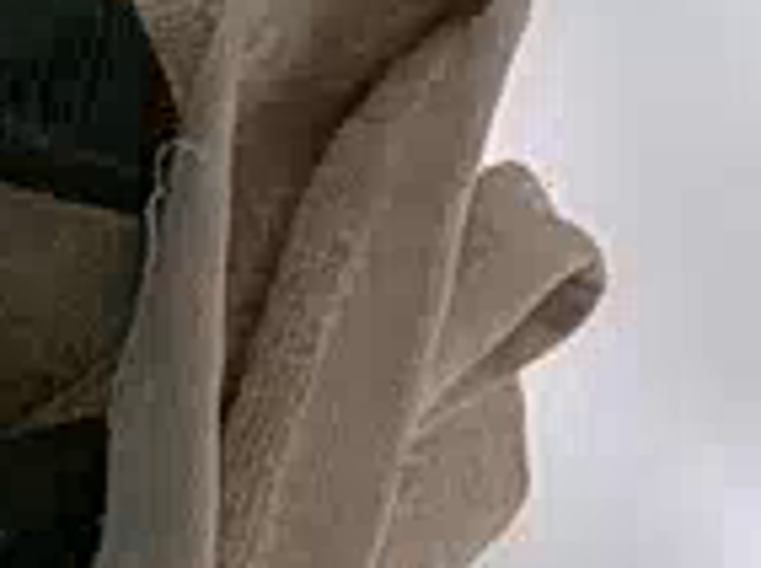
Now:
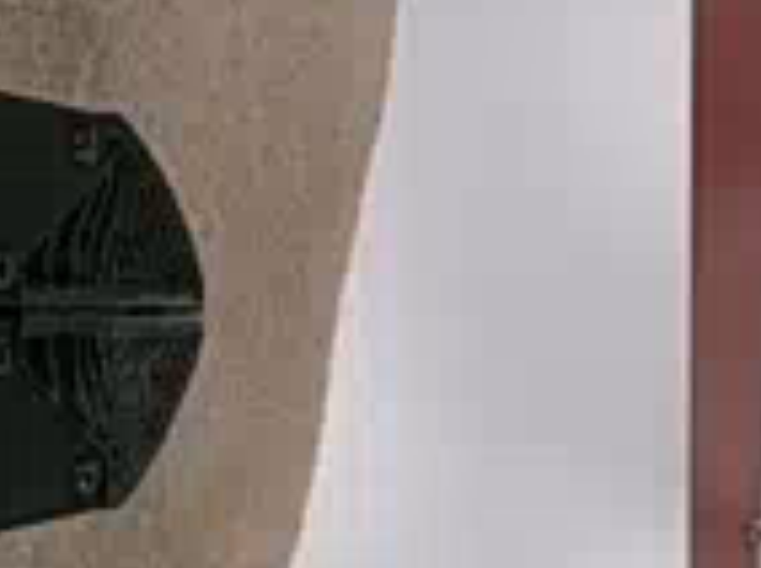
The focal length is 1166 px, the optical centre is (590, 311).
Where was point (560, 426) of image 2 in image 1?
[755, 423]
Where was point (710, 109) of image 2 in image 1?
out of view
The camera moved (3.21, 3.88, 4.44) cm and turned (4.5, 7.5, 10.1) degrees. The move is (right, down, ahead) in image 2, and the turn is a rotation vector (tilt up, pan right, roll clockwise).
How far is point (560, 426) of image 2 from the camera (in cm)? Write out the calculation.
Match in image 1: (755, 423)
Lens distortion: small
Without the rotation = (755, 423) rotated by (-4.5, -7.5, -10.1) degrees = (628, 497)
Parallax in y = 497 - 426 = 71 px
Pixels from centre = 497 - 311 = 186 px
Depth = (focal length × move down - pixels from centre × move ahead) / parallax = (1166 × 3.88 - 186 × 4.44) / 71 = (4524.08 - 825.84) / 71 = 3698.24 / 71 = 52.1 cm
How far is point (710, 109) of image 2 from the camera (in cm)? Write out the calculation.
Match in image 1: out of view, so can't triangulate
Estimated depth ≈ 299.9 cm
